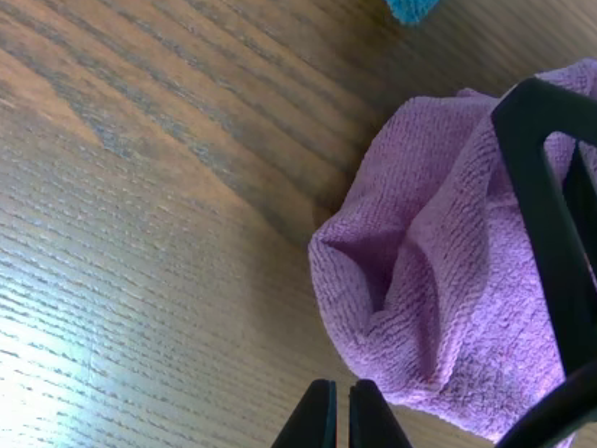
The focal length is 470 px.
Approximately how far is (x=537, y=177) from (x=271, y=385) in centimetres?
13.2

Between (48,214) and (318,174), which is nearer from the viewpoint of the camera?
(48,214)

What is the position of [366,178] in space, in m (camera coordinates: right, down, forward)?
(0.027, -0.018, 0.182)

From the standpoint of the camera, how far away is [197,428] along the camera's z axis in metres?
0.185

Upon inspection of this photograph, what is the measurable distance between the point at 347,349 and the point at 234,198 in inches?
2.94

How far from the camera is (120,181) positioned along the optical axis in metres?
0.179

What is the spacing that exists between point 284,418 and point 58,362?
88 mm

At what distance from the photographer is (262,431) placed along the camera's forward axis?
0.191 meters

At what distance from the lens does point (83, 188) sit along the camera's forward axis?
0.578 feet

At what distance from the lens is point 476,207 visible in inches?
6.11

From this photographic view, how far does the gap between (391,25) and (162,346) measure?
163 mm

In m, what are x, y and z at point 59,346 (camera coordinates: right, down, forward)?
(-0.085, 0.044, 0.175)

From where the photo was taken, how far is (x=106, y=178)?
0.178 m

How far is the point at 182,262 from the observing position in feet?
0.604

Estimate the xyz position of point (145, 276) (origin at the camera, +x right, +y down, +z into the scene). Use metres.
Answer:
(-0.057, 0.020, 0.181)

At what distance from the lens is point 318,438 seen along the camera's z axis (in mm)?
68

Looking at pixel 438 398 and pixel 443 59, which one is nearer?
pixel 438 398

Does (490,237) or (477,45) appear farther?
(477,45)

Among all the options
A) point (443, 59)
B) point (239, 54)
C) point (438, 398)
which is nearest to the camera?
point (438, 398)

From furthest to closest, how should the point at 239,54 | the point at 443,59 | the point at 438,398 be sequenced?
the point at 443,59, the point at 239,54, the point at 438,398

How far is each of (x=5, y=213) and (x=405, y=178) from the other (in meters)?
0.142

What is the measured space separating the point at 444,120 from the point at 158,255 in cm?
12.1

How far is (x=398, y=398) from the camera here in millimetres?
150
